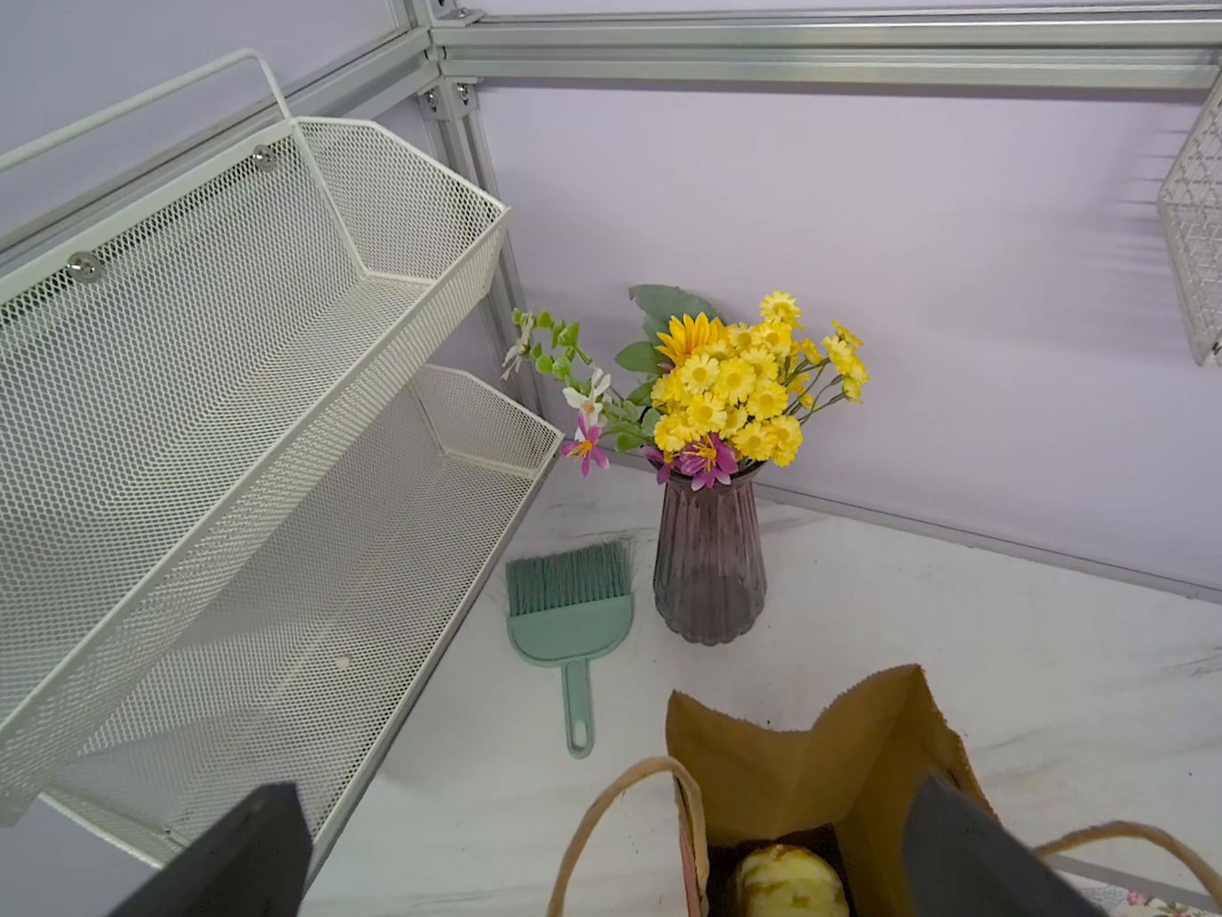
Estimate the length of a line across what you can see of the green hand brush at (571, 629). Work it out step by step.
True size ≈ 18.7 cm
Endpoints: (564, 553), (583, 756)
Apparent size = sqrt((583 - 564)^2 + (756 - 553)^2) = 204 px
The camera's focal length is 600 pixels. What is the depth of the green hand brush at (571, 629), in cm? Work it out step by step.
Depth = focal length * true size / apparent size = 600 * 18.7 / 204 = 55.0 cm
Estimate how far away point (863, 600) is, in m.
0.56
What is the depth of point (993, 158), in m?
0.39
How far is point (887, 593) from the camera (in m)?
0.56
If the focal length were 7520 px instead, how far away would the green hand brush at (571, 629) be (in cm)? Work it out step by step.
Depth = focal length * true size / apparent size = 7520 * 18.7 / 204 = 689.3 cm
